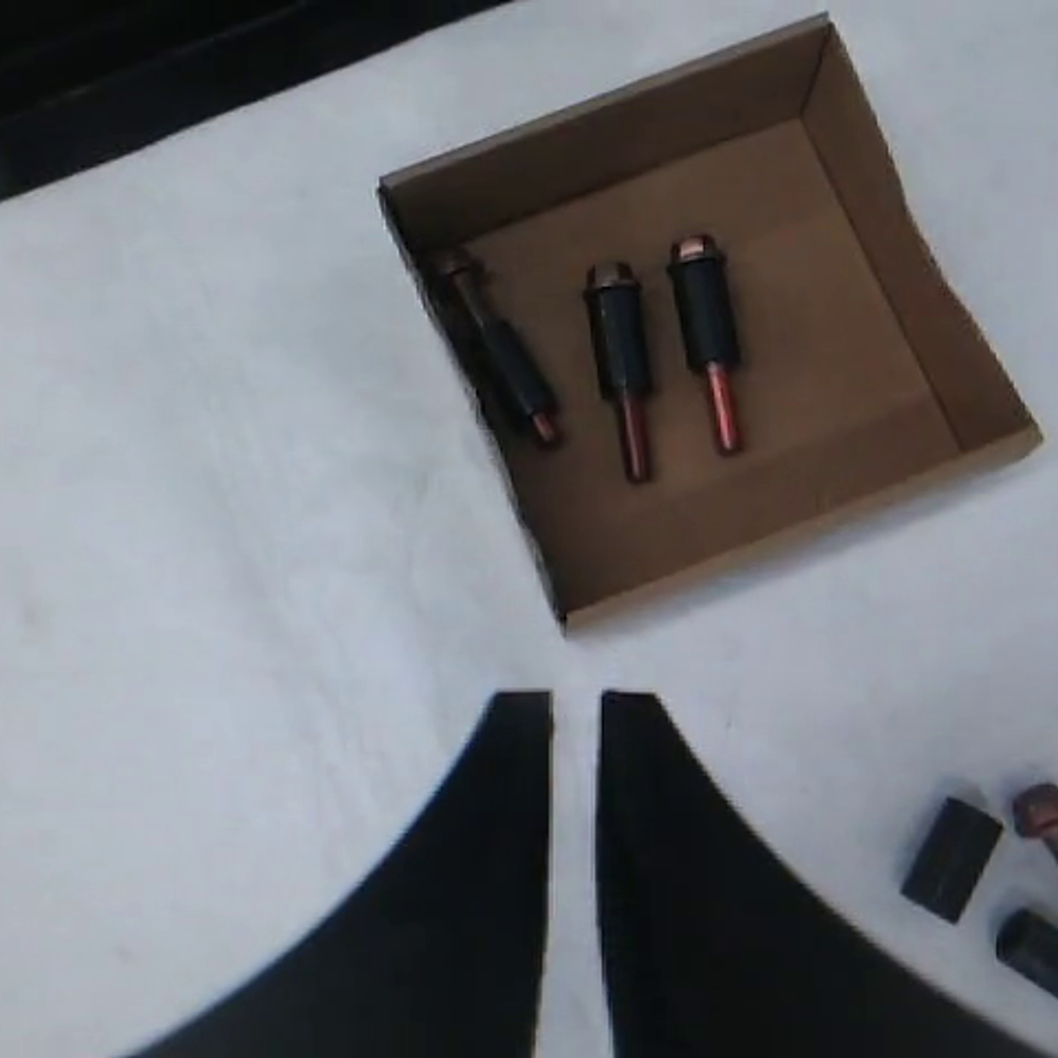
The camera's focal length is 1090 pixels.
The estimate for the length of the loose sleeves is 3 cm.
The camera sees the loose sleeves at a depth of 31 cm.
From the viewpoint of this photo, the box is 32 cm away.
